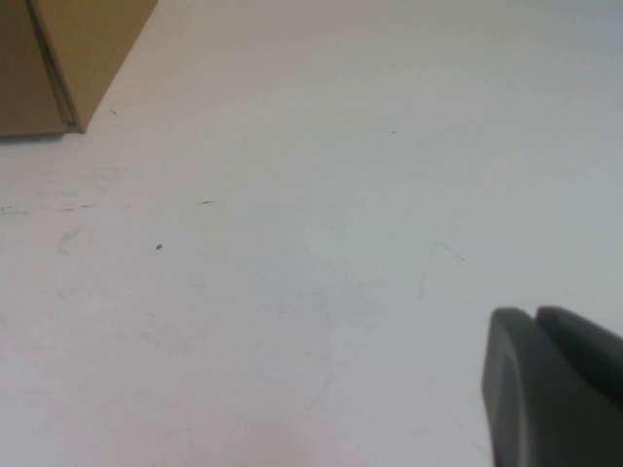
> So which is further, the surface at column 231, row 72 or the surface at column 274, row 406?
the surface at column 231, row 72
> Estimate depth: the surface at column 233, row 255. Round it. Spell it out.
thirty-three centimetres
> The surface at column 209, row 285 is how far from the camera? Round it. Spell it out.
thirty-two centimetres
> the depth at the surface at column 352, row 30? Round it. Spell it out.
fifty-seven centimetres
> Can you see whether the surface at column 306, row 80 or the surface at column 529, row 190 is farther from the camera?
the surface at column 306, row 80
